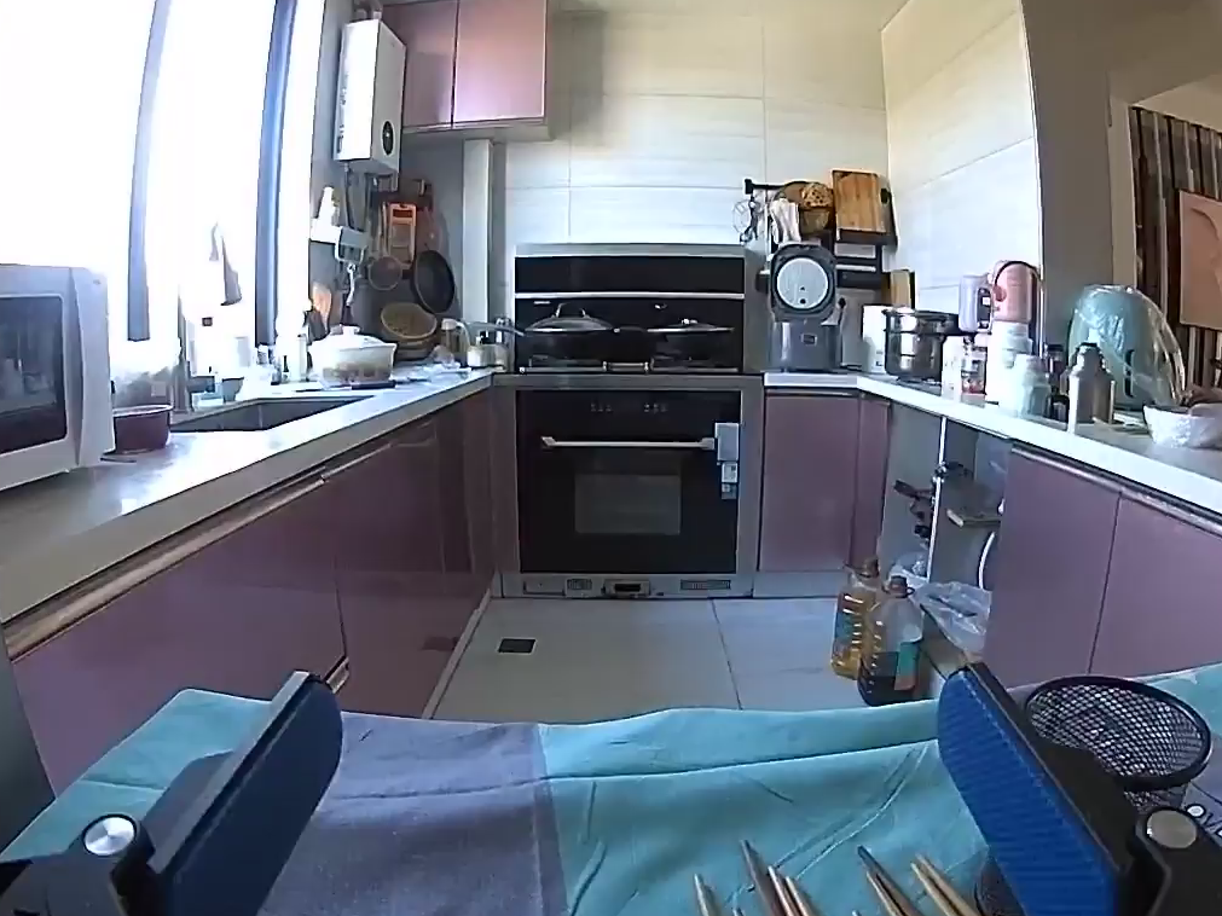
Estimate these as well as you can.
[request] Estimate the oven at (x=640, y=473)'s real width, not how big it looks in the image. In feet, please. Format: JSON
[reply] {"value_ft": 2.7}
